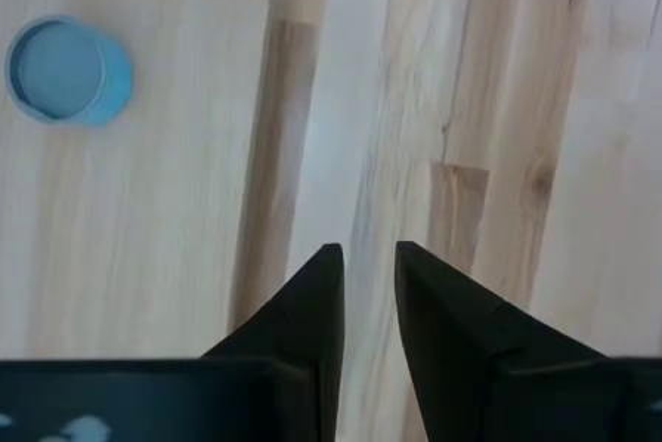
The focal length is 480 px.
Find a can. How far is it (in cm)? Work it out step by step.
Location: (65, 70)
Opposite edges: (64, 122), (75, 19)
Size in the image = √((75 − 64)² + (122 − 19)²) = 104 px
Real size ≈ 6.2 cm
Distance from the camera = focal length × real size / size in the image = 480 × 6.2 / 104 = 28.6 cm
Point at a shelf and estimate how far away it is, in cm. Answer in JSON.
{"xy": [142, 206], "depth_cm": 31.8}
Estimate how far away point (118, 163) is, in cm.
31.8
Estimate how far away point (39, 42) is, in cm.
28.9
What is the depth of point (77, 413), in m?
0.036
